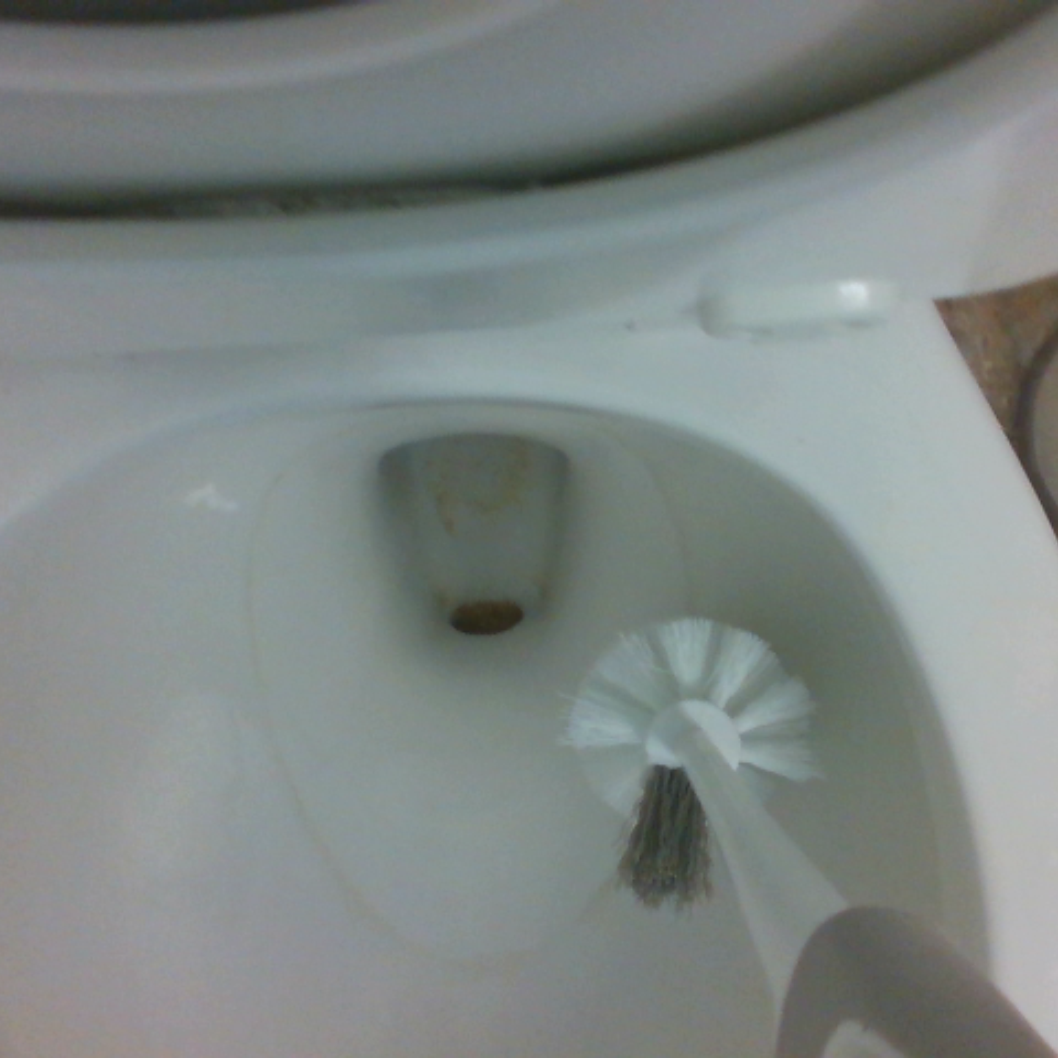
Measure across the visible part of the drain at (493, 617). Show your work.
Actual size: about 3.0 cm
Endpoints: (450, 617), (521, 617)
Size in pixels = 521 - 450 = 71 px
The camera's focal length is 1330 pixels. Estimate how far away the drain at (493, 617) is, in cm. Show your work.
Distance = focal length * actual size / size in pixels = 1330 * 3.0 / 71 = 56.2 cm
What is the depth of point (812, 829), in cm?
40.1
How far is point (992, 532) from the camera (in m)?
0.325
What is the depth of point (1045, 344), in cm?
67.4
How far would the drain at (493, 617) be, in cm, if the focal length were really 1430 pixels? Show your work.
Distance = focal length * actual size / size in pixels = 1430 * 3.0 / 71 = 60.4 cm
